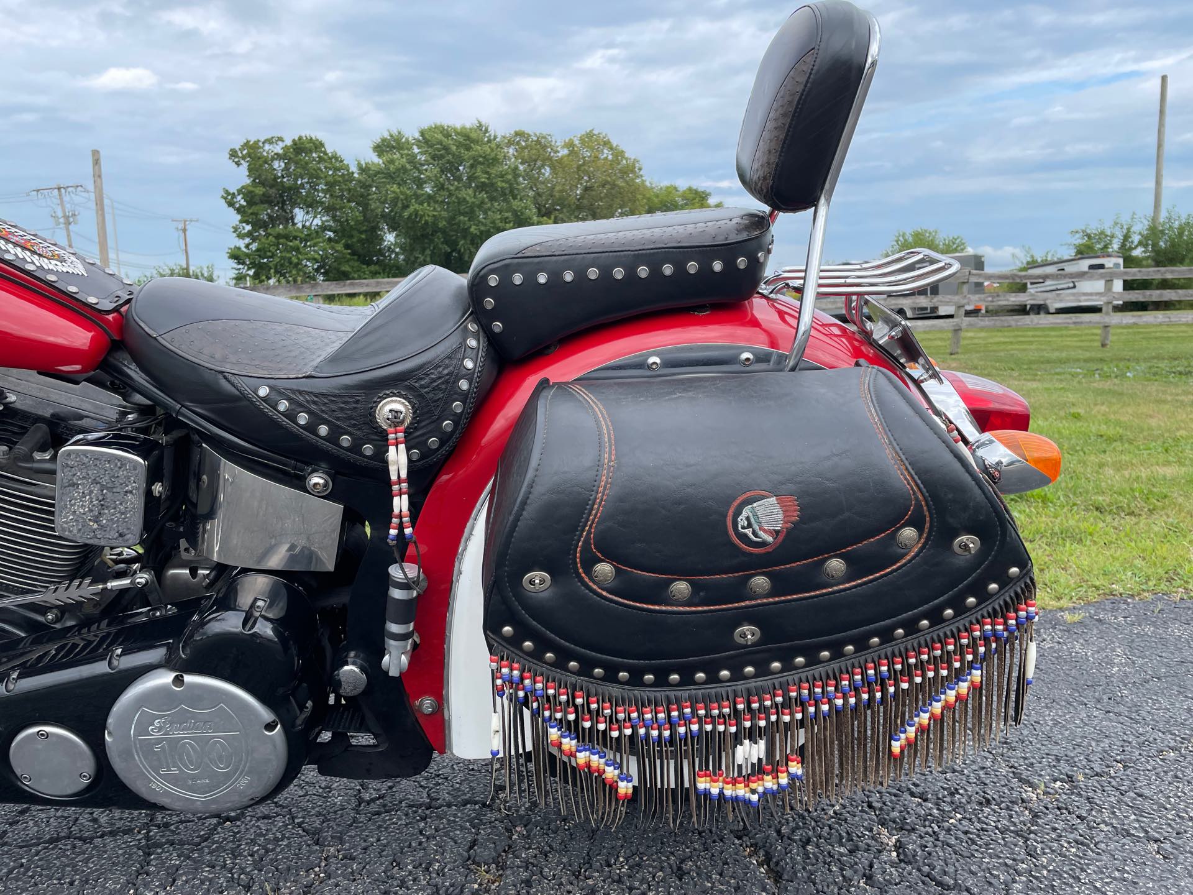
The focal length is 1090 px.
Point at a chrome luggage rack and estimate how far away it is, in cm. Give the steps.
Position in the image: (868, 275)
Opposite edges: (759, 286), (959, 268)
Apparent size = √((959 - 759)² + (286 - 268)²) = 201 px
True size ≈ 21.1 cm
Distance from the camera = focal length × true size / apparent size = 1090 × 21.1 / 201 = 114.4 cm
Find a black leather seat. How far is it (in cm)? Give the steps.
Position in the image: (317, 363)
Opposite edges: (128, 348), (489, 381)
Apparent size = √((489 - 128)² + (381 - 348)²) = 363 px
True size ≈ 34.2 cm
Distance from the camera = focal length × true size / apparent size = 1090 × 34.2 / 363 = 102.7 cm
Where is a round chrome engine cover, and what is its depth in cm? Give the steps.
Position in the image: (194, 743)
Opposite edges: (107, 721), (284, 766)
Apparent size = √((284 - 107)² + (766 - 721)²) = 183 px
True size ≈ 17.5 cm
Distance from the camera = focal length × true size / apparent size = 1090 × 17.5 / 183 = 104.2 cm
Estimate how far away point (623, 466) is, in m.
0.904
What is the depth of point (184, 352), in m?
1.028
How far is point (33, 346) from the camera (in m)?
0.991
